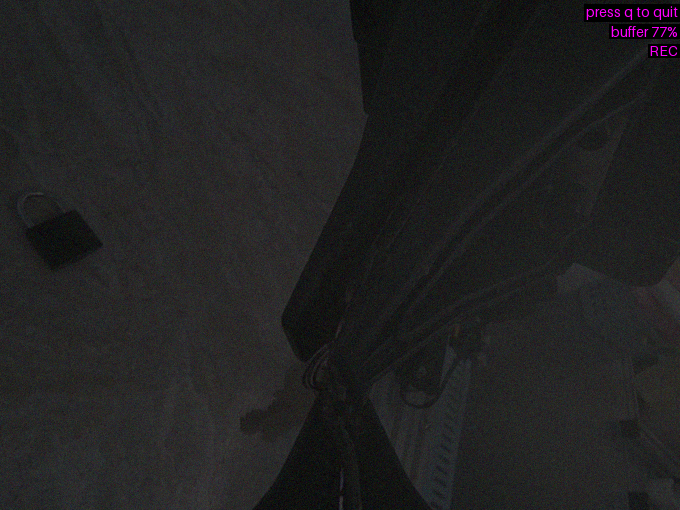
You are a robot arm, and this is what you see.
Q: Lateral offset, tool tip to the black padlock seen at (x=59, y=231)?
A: 17 centimetres to the left
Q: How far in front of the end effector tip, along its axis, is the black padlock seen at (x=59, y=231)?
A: 18 centimetres
